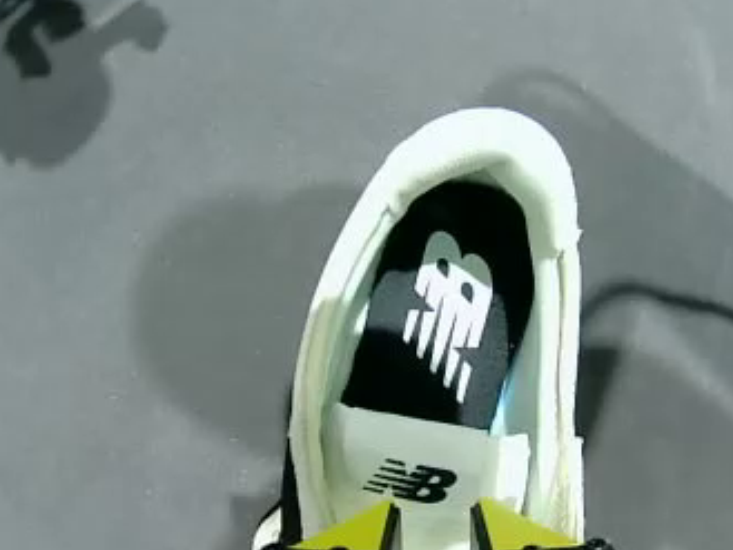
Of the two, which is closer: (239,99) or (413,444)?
(413,444)

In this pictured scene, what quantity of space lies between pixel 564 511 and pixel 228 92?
0.244m

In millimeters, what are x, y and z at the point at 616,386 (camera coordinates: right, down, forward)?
(124, 54, 208)

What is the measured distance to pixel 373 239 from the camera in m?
0.130

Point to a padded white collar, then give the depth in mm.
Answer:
(348, 288), 130 mm

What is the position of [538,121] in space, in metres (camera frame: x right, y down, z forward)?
(0.088, -0.084, 0.232)

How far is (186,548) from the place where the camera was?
0.197m

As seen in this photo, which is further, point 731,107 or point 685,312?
point 731,107

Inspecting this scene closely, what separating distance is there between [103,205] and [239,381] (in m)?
0.122

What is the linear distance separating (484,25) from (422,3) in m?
0.039

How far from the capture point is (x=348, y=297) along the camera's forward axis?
0.428 ft

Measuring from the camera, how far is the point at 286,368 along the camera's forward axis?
212mm

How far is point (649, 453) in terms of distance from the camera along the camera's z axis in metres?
0.202

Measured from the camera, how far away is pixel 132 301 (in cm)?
21.8

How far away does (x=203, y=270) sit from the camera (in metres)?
0.220

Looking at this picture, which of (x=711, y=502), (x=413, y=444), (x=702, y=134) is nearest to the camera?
(x=413, y=444)

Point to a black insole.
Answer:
[437, 332]

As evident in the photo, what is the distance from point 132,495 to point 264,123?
20.0cm

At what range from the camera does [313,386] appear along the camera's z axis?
12.5cm
